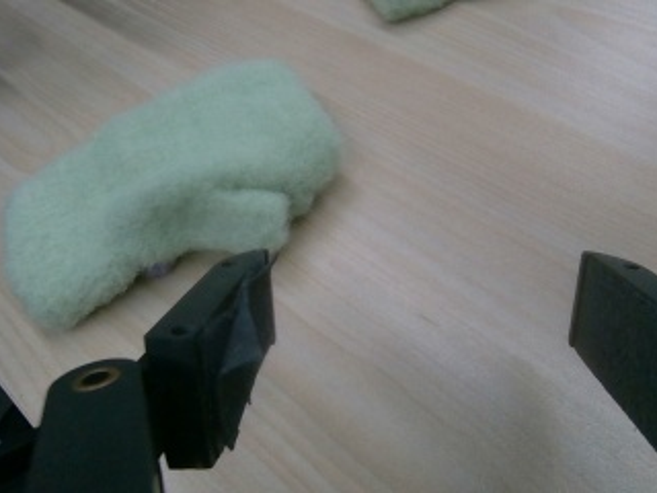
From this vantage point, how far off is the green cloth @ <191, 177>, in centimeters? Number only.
13.8

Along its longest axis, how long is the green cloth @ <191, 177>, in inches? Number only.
4.5

